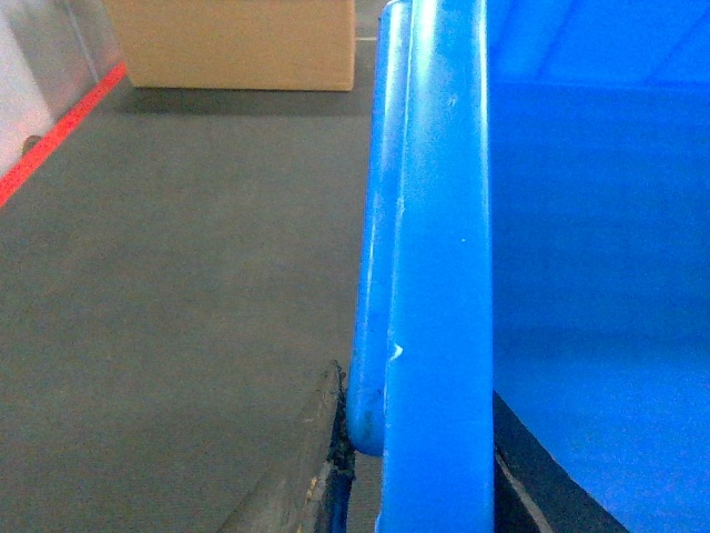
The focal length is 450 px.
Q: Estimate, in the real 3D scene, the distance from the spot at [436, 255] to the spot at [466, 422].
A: 2.5cm.
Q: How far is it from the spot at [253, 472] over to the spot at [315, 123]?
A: 65.6cm.
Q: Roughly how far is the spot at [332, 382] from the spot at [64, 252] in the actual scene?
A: 60.2cm.
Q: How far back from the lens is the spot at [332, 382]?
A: 9.3cm.
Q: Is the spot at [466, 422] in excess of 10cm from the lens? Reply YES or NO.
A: NO.
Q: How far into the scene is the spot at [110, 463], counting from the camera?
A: 37.2cm.
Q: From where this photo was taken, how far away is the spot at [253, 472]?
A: 37.1cm.
